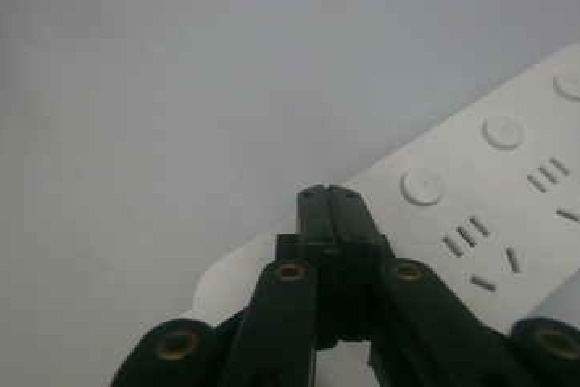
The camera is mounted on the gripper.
If you guide a person facing the camera toward the power strip by clock directions, with 12 straight ahead, is it closer to 3 o'clock or 9 o'clock? 9 o'clock
If this photo were rotated 180 degrees, would the power strip end up left of centre? yes
